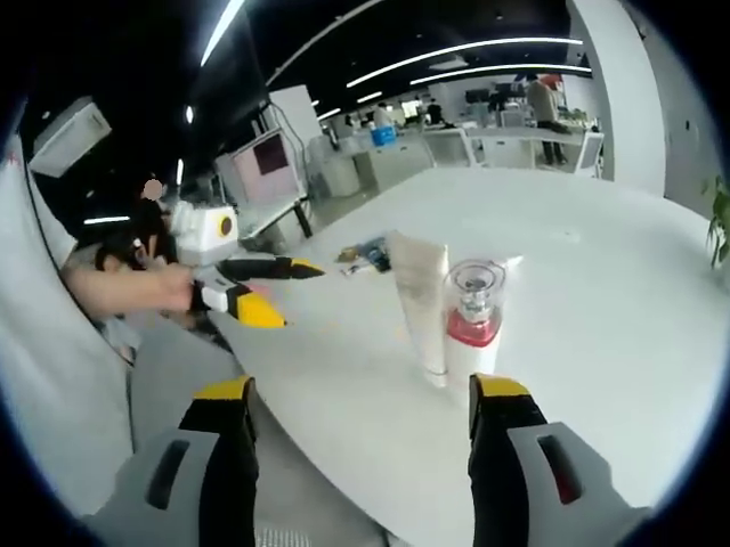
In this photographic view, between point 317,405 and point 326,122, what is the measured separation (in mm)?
6037

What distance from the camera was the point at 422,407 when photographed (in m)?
0.239

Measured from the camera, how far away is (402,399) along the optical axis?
25.6 centimetres

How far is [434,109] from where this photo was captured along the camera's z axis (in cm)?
487.3

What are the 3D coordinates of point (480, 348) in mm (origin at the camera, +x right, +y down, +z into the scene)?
(86, 53, 153)

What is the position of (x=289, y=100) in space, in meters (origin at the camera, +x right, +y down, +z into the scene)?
(-1.452, -3.514, 3.807)

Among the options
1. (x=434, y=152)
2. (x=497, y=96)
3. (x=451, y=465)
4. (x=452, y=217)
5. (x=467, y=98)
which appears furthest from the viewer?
(x=467, y=98)

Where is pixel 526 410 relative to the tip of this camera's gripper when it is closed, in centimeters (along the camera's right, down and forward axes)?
(5.2, -0.3, -6.2)

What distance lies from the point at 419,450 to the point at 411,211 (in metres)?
0.647

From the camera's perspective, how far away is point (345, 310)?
42.6 centimetres

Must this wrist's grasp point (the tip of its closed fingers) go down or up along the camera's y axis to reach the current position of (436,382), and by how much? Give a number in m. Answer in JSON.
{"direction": "down", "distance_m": 0.069}

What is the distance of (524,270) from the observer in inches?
14.04

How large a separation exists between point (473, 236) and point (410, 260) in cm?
39.0

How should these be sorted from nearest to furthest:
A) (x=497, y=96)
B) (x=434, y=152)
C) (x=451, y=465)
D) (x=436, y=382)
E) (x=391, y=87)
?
1. (x=451, y=465)
2. (x=436, y=382)
3. (x=434, y=152)
4. (x=497, y=96)
5. (x=391, y=87)

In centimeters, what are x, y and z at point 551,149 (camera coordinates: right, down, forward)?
(321.7, -211.2, 272.0)

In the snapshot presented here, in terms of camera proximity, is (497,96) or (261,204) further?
(497,96)

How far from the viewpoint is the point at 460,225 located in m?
0.554

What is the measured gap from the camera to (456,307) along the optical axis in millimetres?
161

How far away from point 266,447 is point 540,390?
0.344 m

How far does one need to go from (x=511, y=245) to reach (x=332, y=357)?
1.320 ft

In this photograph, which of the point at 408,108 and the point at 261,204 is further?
the point at 408,108

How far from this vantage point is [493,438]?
0.201 ft

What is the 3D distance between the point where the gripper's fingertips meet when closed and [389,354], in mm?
200

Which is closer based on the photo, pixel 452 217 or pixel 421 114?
pixel 452 217

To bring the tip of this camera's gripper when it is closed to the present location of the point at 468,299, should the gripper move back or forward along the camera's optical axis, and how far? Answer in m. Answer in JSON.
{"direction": "forward", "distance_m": 0.019}

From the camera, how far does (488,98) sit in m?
3.763

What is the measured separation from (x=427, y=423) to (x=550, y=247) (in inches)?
16.02
